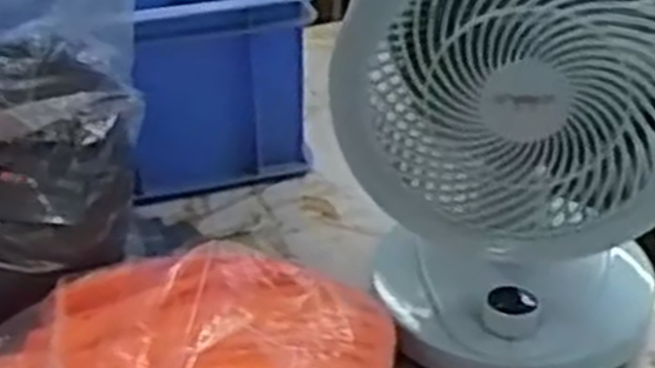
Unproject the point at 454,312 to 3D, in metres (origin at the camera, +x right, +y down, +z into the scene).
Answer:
(0.086, 0.087, 0.741)

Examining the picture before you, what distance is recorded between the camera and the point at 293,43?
0.907m

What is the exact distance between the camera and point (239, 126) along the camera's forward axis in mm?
980

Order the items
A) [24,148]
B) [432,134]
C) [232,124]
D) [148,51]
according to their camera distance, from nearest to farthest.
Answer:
[432,134], [24,148], [148,51], [232,124]

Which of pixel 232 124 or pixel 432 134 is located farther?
pixel 232 124

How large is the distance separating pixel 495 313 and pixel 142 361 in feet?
0.787

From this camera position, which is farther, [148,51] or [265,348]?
[148,51]

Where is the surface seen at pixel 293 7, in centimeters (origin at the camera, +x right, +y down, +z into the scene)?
(-2.8, -14.4, 88.9)

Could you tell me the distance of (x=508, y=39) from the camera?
61.6 centimetres

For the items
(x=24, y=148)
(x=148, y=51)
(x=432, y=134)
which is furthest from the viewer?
(x=148, y=51)

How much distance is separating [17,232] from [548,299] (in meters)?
0.370

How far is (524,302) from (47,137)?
0.340 meters

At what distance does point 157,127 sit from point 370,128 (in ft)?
1.090

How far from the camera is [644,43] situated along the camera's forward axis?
1.991ft

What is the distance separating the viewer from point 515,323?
72.6 centimetres

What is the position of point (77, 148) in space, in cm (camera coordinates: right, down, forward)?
(-17.2, -2.5, 75.2)

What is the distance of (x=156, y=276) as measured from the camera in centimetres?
72.0

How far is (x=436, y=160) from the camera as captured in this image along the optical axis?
65.9cm

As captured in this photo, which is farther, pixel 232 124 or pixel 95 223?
pixel 232 124

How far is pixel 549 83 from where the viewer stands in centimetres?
63.1

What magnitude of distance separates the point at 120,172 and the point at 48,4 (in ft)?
0.473

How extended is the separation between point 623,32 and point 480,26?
80 mm

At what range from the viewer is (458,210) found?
691 mm
